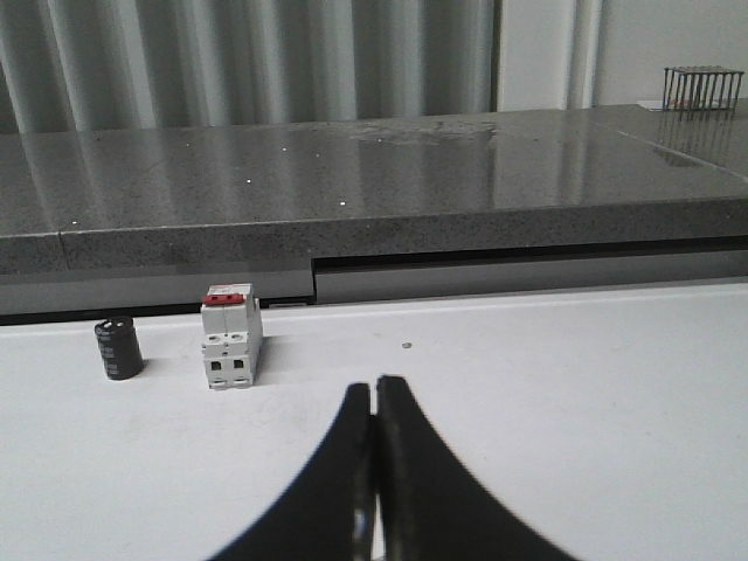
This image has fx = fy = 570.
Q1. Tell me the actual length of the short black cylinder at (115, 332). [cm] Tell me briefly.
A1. 5.2cm or so.

